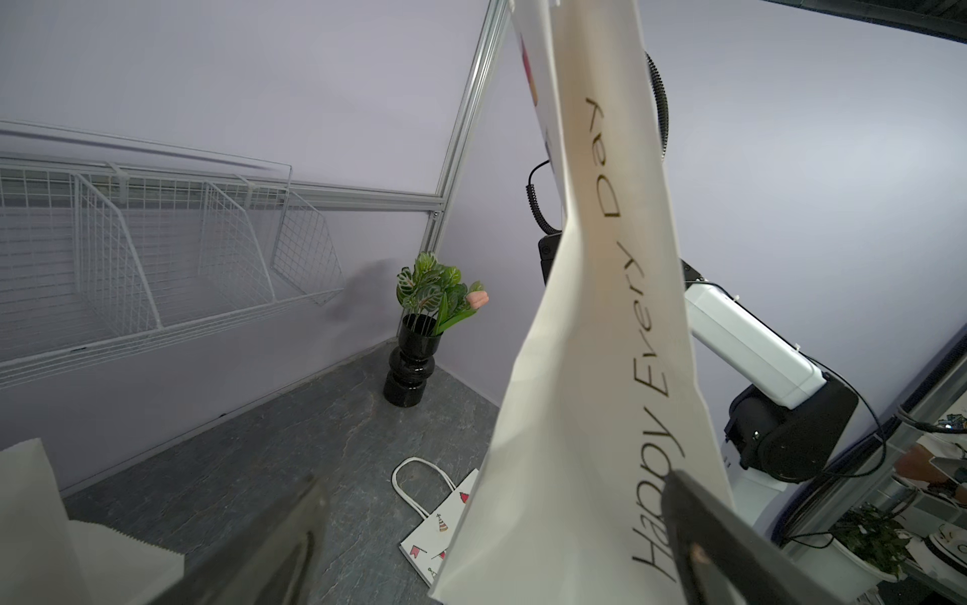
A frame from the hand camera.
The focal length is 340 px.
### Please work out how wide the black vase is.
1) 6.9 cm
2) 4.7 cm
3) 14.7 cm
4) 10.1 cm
4) 10.1 cm

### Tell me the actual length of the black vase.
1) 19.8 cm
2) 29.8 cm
1) 19.8 cm

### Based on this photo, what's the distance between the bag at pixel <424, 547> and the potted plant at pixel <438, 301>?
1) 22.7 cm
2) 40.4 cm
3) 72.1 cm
2) 40.4 cm

